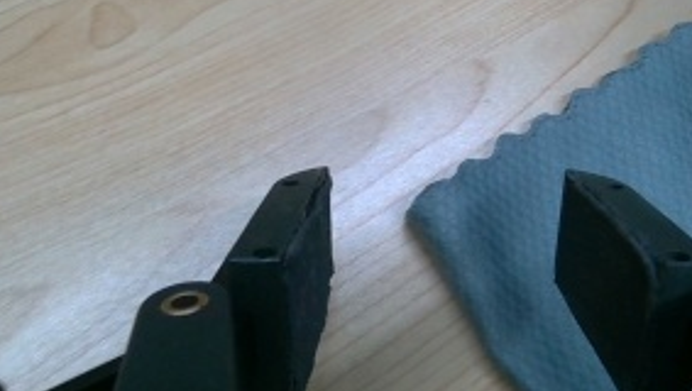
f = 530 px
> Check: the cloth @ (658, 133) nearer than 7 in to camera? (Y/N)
Y
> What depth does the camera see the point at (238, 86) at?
5.3 in
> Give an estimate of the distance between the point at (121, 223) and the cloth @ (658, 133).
5.1 in
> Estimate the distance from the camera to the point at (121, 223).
4.7 in
